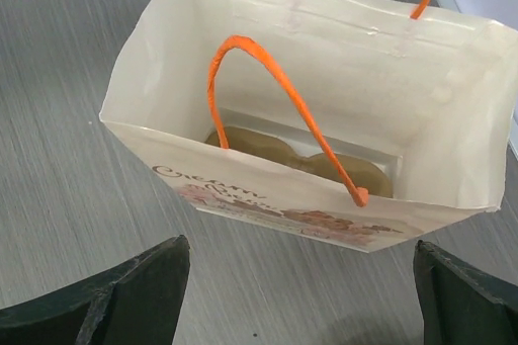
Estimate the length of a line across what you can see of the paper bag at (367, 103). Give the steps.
Physical span ≈ 22.1 cm
Edges: (116, 65), (510, 126)
Span in pixels = sqrt((510 - 116)^2 + (126 - 65)^2) = 399 px
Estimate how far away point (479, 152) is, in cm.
25.0
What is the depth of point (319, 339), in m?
0.447
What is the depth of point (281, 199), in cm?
26.6
